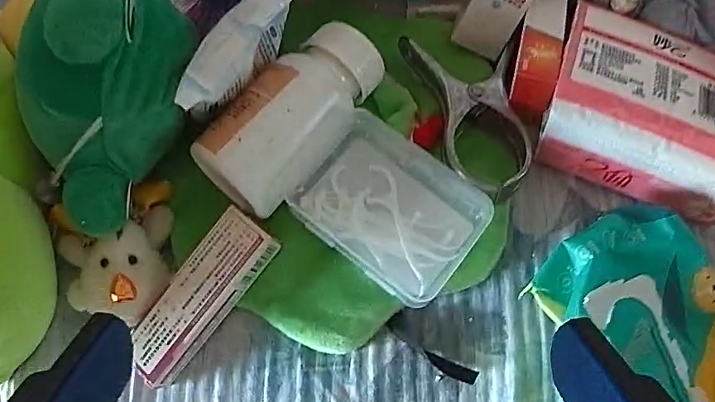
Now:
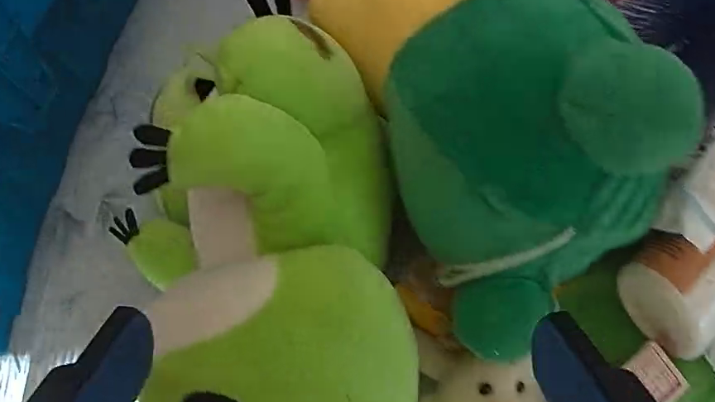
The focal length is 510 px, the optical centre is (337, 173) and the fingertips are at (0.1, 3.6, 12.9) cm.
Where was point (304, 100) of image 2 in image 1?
out of view
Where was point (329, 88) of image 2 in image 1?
out of view
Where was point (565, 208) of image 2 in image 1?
[88, 104]
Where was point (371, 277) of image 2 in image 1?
out of view
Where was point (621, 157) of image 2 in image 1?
[71, 50]
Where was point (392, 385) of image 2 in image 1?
out of view
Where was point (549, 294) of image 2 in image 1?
[123, 177]
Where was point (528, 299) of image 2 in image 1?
[103, 181]
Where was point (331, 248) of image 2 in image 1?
out of view
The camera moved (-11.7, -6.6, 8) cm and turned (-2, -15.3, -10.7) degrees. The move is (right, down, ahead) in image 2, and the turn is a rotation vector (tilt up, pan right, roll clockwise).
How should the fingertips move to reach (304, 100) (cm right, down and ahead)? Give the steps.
In image 1: out of view, so can't triangulate
Depth by eye ~ 17.8 cm
Right of the camera = (x - centre x) * depth / focal length = (304 - 337) * 17.8 / 510 = -1.2 cm
Down from the camera = (y - centre y) * depth / focal length = (100 - 173) * 17.8 / 510 = -2.5 cm
From the fingertips = (right, down, depth) - fingertips = (-1.2, -2.5, 17.8) - (0.1, 3.6, 12.9) = (-1.3, -6.1, 4.9) cm
Between the fingers? no
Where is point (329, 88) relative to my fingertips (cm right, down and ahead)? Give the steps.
In image 1: out of view, so can't triangulate
Depth by eye ~ 18.7 cm
Right of the camera = (x - centre x) * depth / focal length = (329 - 337) * 18.7 / 510 = -0.3 cm
Down from the camera = (y - centre y) * depth / focal length = (88 - 173) * 18.7 / 510 = -3.1 cm
From the fingertips = (right, down, depth) - fingertips = (-0.3, -3.1, 18.7) - (0.1, 3.6, 12.9) = (-0.4, -6.7, 5.8) cm
Between the fingers? no
